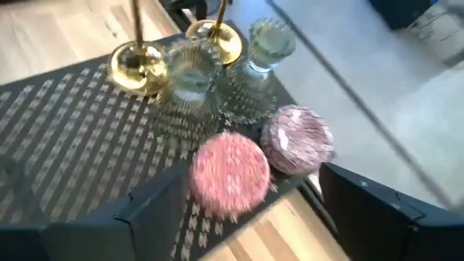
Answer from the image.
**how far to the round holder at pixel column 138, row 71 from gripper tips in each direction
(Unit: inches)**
left 4.2 / up 1.2 / forward 5.4

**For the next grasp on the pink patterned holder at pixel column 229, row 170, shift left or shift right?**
left

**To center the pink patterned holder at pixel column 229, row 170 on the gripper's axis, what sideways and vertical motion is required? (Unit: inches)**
left 0.6 / down 1.4

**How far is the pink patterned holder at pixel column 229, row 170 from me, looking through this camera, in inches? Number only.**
7.0

